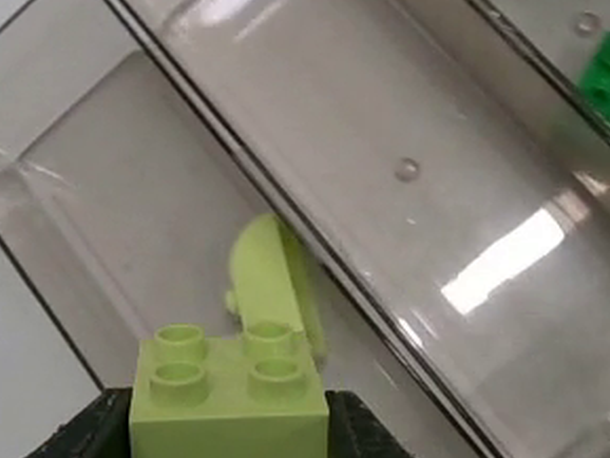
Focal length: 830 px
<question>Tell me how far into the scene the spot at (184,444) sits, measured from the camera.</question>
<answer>5.0 inches or so.</answer>
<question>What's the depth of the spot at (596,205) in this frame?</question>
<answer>About 11.2 inches.</answer>
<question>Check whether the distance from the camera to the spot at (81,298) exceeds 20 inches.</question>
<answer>Nope</answer>
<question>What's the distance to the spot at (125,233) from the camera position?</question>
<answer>12.6 inches from the camera.</answer>
